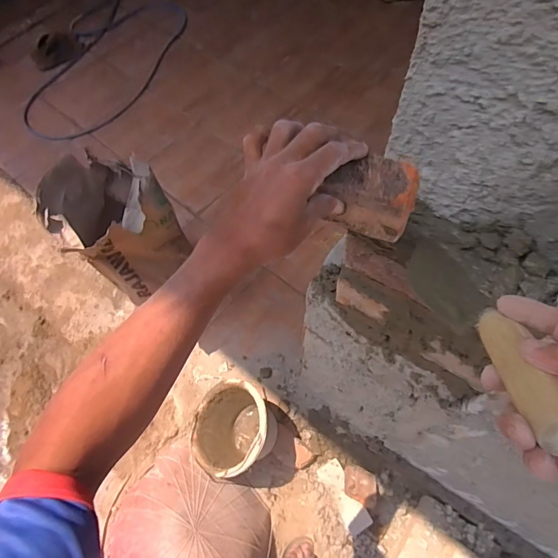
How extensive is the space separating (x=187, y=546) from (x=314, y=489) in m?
0.46

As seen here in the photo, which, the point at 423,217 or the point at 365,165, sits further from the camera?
the point at 423,217

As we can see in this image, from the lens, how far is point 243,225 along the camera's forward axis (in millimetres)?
327

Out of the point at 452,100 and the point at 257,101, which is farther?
the point at 257,101

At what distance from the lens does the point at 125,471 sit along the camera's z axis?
1.14 m

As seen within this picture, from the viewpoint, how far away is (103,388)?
0.31 meters

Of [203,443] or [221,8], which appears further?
[221,8]

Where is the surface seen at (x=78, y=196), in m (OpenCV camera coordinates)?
(-0.563, -0.232, 1.132)

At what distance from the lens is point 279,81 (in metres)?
1.95

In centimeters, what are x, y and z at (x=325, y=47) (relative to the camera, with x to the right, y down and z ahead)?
(24.0, -119.6, 208.2)

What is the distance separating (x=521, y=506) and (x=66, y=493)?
1.02m

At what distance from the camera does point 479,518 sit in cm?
110.1

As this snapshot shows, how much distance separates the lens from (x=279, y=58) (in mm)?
1988

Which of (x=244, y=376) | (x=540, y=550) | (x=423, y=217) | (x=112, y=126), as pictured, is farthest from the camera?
(x=112, y=126)

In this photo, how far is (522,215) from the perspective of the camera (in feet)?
1.30

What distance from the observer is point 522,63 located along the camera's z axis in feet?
1.01

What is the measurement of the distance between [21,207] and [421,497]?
187.2 centimetres

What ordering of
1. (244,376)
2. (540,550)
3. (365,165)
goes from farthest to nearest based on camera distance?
1. (244,376)
2. (540,550)
3. (365,165)

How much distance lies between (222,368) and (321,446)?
40.4 centimetres

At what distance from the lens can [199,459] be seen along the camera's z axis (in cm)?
110.7

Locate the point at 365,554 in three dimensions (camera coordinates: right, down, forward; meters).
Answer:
(0.249, 0.797, 1.166)

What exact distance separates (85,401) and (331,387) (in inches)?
33.72

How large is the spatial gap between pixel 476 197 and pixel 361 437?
100.1 cm
